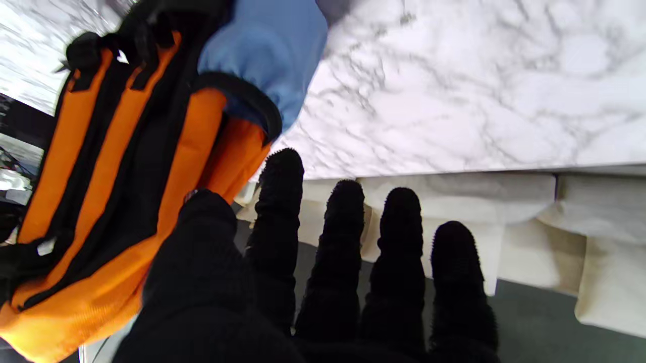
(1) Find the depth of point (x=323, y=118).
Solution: About 404 millimetres from the camera.
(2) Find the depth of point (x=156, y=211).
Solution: About 179 millimetres from the camera.
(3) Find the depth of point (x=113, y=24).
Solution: About 330 millimetres from the camera.
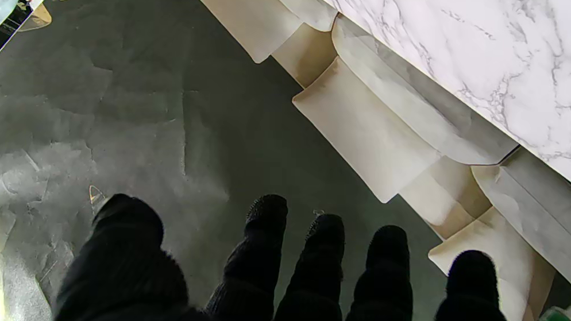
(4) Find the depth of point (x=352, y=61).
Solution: About 688 millimetres from the camera.
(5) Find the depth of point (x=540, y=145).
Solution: About 330 millimetres from the camera.
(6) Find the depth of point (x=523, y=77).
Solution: About 272 millimetres from the camera.
